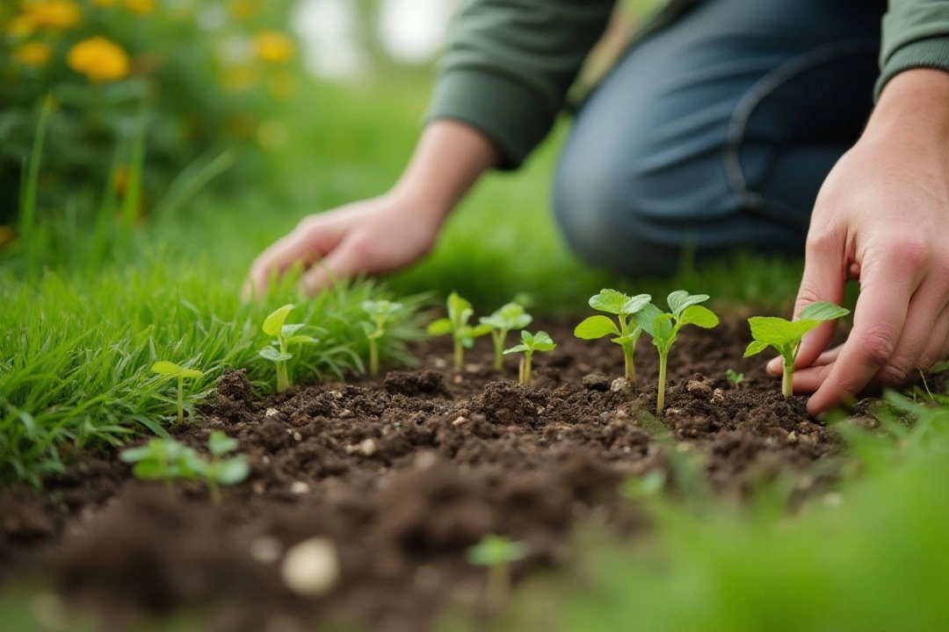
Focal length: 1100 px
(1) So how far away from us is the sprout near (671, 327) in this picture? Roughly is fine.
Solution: 69 centimeters from the camera.
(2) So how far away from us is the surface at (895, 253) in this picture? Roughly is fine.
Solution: 63 centimeters from the camera.
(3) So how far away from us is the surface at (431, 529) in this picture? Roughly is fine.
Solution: 52 centimeters from the camera.
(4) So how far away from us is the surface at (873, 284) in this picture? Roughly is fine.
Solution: 64 centimeters from the camera.
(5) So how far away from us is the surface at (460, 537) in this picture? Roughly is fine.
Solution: 52 centimeters from the camera.
